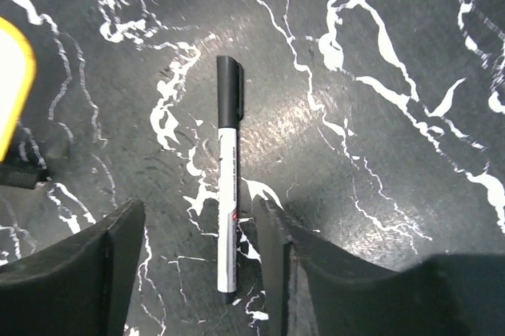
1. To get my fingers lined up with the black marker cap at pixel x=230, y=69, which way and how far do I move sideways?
From here, 16 mm to the right.
